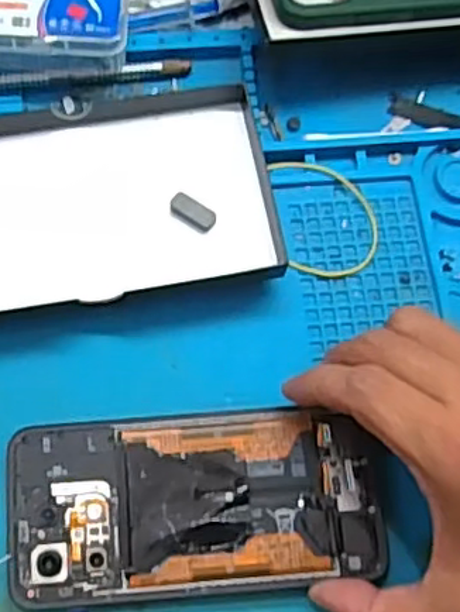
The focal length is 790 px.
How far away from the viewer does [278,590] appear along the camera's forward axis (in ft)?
1.113

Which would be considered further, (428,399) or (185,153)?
(185,153)

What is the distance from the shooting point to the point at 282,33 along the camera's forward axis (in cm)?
39.0

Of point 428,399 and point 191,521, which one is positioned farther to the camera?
point 191,521

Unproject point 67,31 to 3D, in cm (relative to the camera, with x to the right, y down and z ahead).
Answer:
(-8.1, -13.7, 38.8)

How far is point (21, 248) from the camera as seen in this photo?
0.375 m

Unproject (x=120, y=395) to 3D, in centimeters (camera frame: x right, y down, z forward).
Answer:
(-5.2, 4.2, 37.1)

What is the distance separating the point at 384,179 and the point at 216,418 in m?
0.155

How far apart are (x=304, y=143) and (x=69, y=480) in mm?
209

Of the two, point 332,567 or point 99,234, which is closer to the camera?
point 332,567

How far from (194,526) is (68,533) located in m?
0.054

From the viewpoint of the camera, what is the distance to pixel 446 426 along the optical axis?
0.290 metres

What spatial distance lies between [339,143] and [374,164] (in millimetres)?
22

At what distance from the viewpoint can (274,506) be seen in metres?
0.347

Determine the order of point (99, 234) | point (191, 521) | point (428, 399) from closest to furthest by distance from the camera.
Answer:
point (428, 399)
point (191, 521)
point (99, 234)

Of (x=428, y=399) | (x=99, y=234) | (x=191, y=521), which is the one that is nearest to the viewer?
(x=428, y=399)

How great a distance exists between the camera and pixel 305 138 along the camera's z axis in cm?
42.0

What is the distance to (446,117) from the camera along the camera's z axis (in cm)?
43.2

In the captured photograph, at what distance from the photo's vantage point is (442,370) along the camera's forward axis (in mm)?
306

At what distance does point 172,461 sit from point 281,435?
5.0 centimetres

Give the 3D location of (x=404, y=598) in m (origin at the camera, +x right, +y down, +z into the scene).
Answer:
(0.066, 0.112, 0.308)

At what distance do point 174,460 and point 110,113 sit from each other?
7.07 inches

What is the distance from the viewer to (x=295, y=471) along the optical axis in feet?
1.158
